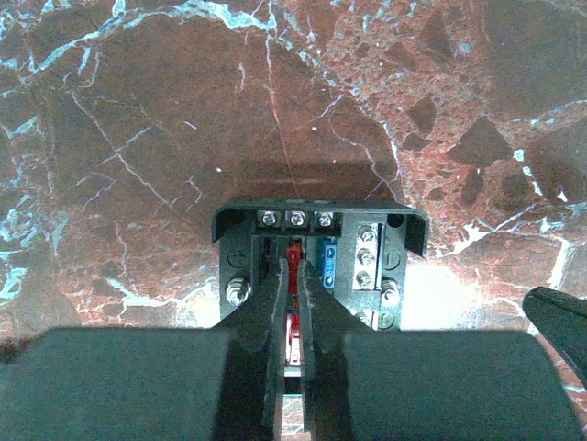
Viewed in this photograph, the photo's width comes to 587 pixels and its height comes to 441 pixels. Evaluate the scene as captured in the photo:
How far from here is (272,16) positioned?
0.158 m

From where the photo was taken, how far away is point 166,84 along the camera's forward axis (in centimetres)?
16.0

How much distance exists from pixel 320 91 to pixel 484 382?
151 mm

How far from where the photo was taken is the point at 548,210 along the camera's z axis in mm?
182

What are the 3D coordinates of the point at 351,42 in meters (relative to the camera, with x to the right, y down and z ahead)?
(0.026, -0.081, 0.162)

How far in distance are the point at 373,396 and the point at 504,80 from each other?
183 mm

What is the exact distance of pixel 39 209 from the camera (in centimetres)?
16.7

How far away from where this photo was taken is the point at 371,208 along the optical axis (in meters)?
0.150

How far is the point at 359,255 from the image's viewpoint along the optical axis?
160mm

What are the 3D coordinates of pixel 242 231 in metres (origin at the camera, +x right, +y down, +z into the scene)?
(-0.023, 0.004, 0.156)

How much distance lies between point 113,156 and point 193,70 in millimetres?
54

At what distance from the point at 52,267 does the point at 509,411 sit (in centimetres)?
19.7

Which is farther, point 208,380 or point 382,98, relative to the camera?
point 382,98

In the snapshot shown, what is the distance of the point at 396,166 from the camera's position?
0.173m

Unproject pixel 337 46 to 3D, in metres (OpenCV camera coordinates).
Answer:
(0.019, -0.079, 0.162)

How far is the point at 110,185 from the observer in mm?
167

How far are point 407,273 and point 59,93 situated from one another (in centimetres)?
18.5

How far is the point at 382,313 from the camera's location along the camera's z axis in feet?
0.544

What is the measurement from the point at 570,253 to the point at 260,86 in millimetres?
180

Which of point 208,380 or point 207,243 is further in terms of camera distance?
point 207,243

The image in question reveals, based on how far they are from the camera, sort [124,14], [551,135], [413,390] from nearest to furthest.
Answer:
[413,390], [124,14], [551,135]

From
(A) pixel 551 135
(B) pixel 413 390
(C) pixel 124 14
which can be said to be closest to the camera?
(B) pixel 413 390
